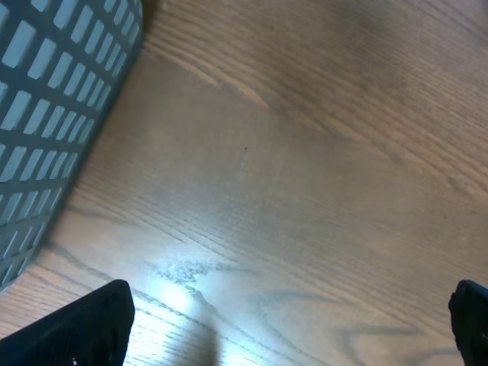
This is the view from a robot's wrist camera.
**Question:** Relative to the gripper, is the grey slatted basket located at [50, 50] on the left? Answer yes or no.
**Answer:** yes

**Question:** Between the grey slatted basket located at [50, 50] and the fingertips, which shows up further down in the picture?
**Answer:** The fingertips.

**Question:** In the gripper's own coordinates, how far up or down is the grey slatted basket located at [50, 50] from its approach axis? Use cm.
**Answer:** 5.7 cm up.

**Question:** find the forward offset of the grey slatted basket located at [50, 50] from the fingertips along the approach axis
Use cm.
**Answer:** Approximately 15.9 cm.

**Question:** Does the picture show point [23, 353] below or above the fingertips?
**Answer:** Below.

